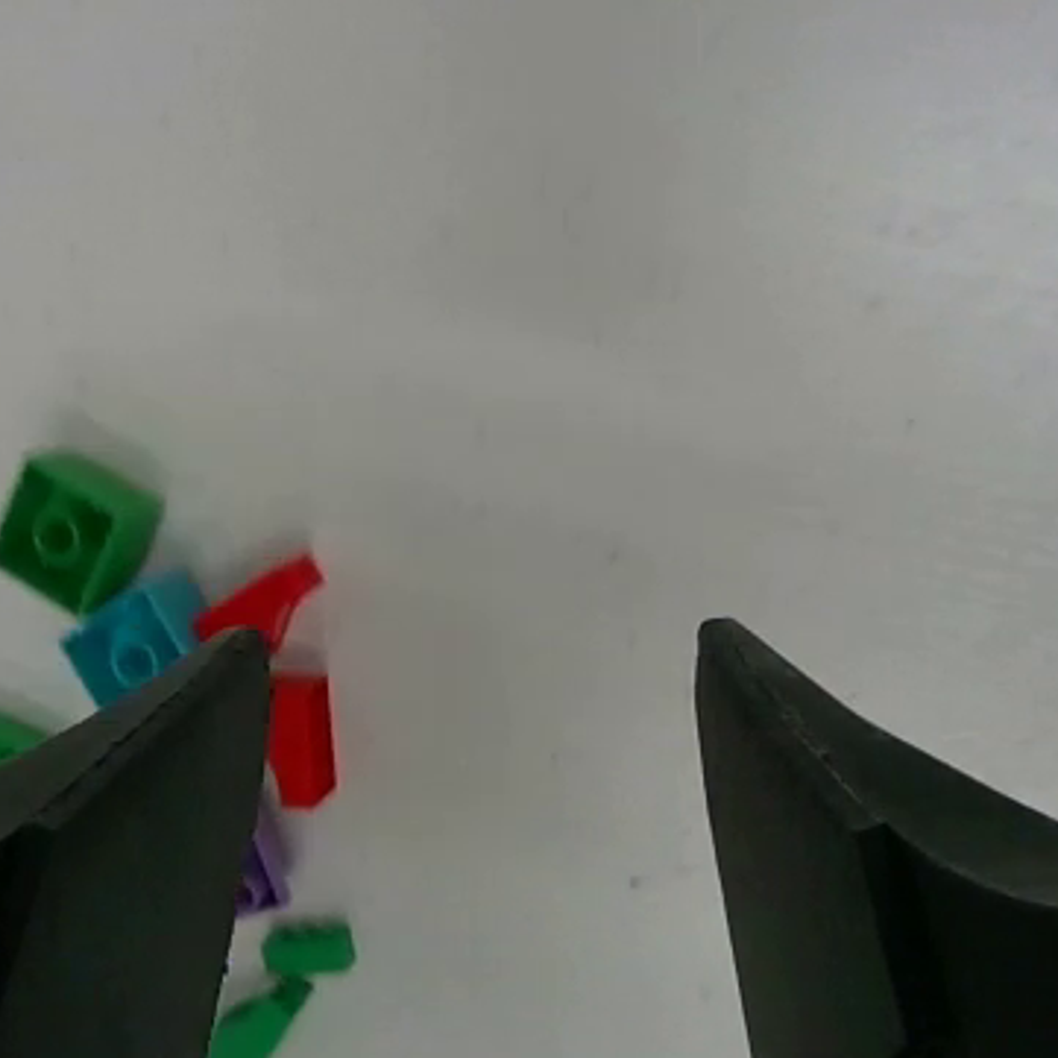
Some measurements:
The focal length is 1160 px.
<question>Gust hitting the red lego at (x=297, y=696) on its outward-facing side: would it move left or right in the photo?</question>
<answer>right</answer>
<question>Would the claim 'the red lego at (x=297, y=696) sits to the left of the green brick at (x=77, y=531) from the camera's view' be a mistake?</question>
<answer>yes</answer>
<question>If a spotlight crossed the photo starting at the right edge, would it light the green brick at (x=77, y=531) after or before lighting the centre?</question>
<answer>after</answer>
